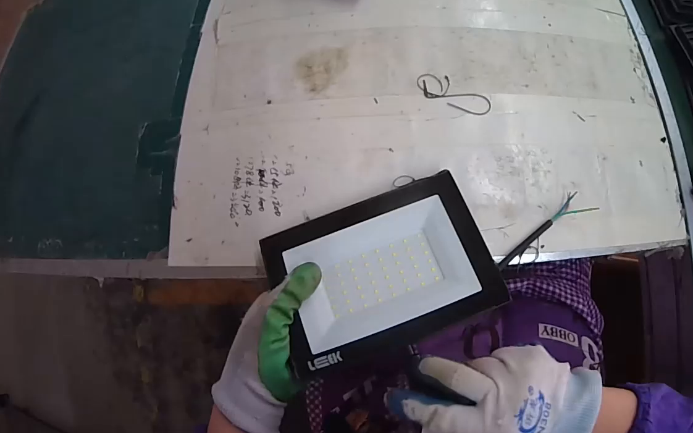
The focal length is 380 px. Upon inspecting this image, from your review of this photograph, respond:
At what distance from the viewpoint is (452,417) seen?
215 mm

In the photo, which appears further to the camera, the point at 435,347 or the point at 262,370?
the point at 435,347

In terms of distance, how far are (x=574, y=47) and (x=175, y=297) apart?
4.033ft

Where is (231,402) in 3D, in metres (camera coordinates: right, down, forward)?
(-0.097, 0.143, 0.266)

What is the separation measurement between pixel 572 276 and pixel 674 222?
166 millimetres

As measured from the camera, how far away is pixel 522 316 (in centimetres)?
41.7

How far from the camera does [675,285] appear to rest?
0.341 metres

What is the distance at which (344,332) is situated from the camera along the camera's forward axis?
0.302 m

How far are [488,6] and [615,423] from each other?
1.520 feet

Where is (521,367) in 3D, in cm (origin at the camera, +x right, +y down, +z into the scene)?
(11.5, 10.4, 22.4)

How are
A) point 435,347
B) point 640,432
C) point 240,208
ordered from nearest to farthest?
point 640,432, point 240,208, point 435,347

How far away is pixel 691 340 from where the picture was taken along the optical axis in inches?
11.88

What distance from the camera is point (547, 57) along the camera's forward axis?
36.6cm

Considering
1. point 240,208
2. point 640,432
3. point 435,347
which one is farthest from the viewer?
point 435,347

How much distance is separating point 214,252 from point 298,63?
0.218m

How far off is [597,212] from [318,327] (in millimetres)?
291

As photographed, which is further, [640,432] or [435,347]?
[435,347]

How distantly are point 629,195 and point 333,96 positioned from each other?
1.100ft

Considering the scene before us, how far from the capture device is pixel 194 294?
44.53 inches

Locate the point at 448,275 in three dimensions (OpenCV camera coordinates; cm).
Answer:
(8.5, 5.0, 30.8)

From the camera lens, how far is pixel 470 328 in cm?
43.2

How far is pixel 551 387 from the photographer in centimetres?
21.6
